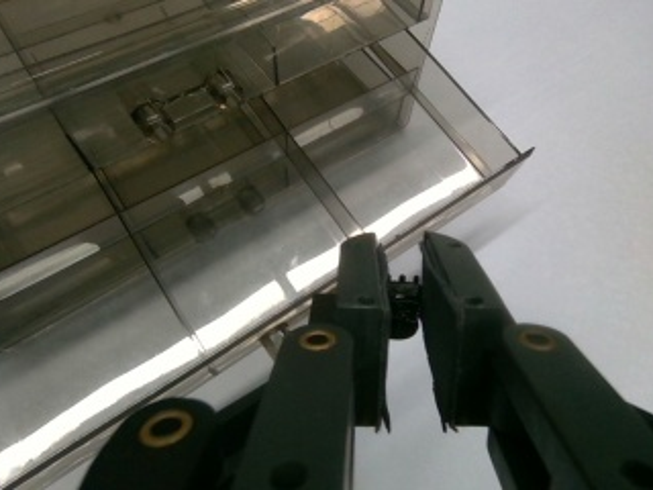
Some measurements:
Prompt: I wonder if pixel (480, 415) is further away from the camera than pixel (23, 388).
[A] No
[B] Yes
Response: [A]

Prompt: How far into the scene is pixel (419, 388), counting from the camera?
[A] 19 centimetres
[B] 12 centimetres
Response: [A]

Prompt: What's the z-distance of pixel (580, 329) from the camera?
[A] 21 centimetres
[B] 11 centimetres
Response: [A]

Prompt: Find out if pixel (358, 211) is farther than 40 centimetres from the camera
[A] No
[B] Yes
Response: [A]

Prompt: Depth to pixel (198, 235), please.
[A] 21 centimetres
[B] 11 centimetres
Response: [A]

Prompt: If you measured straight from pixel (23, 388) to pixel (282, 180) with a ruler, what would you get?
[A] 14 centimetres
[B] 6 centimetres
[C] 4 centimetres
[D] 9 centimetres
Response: [A]

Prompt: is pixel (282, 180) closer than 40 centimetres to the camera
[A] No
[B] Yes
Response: [B]

